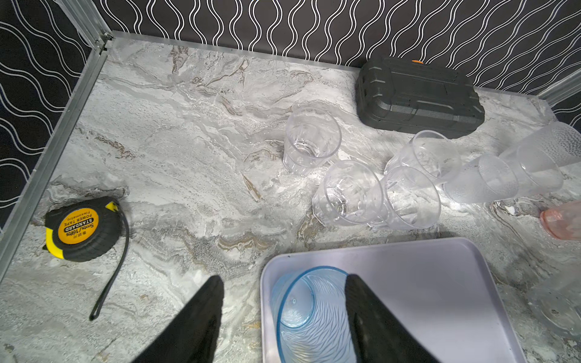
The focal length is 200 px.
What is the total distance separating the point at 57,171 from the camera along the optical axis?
0.296 m

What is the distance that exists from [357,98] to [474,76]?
398 mm

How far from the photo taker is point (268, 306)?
0.907ft

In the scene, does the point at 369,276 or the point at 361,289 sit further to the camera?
the point at 369,276

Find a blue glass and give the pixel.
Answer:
(314, 314)

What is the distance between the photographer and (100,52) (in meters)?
0.410

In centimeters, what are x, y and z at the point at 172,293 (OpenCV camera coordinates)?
(-14.8, 14.9, 26.5)

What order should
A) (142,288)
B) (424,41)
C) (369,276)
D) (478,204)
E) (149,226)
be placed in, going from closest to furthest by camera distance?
(142,288)
(149,226)
(369,276)
(478,204)
(424,41)

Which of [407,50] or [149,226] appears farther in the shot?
[407,50]

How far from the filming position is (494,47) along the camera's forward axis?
19.40 inches

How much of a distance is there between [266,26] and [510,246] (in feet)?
2.063

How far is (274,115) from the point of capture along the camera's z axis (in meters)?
0.403

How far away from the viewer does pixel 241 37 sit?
461 mm

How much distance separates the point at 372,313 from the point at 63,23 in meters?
0.616

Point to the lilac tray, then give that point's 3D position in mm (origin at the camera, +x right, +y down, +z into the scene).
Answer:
(440,283), at (249, 170, 328)

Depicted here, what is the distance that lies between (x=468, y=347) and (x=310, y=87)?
0.490 m

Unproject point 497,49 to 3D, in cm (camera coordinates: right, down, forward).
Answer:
(51.5, -27.8, 49.5)

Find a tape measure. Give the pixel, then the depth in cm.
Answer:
(81, 229), 24.5 cm

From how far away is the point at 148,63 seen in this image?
1.300ft

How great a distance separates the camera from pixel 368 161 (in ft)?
1.317
